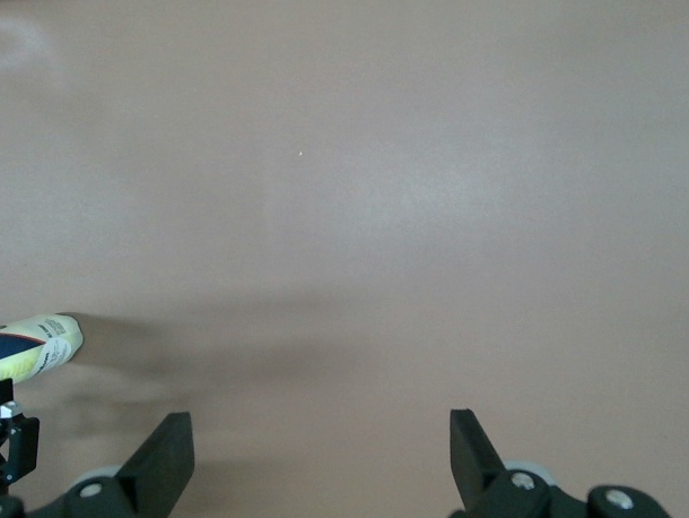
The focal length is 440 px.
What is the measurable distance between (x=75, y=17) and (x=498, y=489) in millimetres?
755

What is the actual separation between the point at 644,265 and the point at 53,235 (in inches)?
33.12

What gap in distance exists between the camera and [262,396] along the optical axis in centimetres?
63.2

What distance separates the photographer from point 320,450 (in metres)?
0.64

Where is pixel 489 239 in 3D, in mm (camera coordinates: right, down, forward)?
(205, -28, 612)

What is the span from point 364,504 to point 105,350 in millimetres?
439

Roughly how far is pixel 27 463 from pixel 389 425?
43.2cm

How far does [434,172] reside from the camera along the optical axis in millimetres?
608

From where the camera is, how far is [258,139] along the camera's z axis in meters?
0.61

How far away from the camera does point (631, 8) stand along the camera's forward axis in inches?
23.20

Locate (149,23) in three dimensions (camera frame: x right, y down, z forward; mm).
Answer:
(-269, -326, 603)

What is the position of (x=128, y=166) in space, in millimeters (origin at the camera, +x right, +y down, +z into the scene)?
(-304, -129, 615)

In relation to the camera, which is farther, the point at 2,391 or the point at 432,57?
the point at 432,57

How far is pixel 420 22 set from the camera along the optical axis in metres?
0.60

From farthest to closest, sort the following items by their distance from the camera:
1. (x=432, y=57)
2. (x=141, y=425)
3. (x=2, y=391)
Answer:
1. (x=141, y=425)
2. (x=432, y=57)
3. (x=2, y=391)

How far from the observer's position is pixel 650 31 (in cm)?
59.1

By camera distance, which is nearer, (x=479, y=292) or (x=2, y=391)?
(x=2, y=391)

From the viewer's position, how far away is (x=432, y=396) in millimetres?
628

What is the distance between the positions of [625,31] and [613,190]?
218 mm

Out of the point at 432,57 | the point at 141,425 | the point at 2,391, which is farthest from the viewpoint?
the point at 141,425

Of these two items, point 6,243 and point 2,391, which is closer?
point 2,391

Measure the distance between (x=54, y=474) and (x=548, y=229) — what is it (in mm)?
801

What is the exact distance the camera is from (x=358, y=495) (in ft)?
2.10
